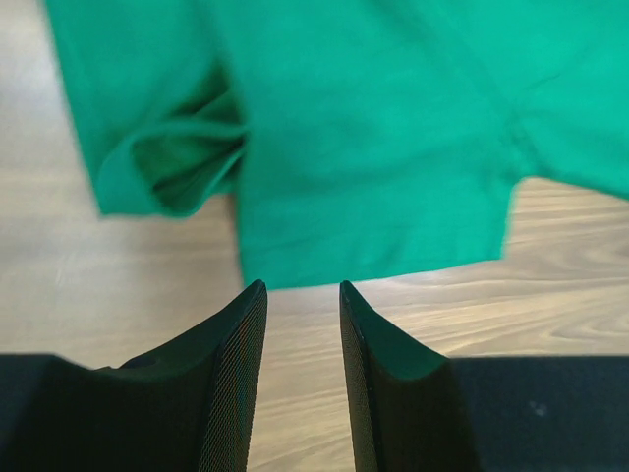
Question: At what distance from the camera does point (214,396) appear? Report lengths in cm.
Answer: 7 cm

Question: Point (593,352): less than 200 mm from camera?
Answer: No

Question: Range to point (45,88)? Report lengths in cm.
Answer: 15 cm

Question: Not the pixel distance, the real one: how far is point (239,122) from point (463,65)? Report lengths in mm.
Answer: 126 mm

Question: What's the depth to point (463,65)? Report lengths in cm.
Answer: 21 cm

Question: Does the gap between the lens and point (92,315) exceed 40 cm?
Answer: No

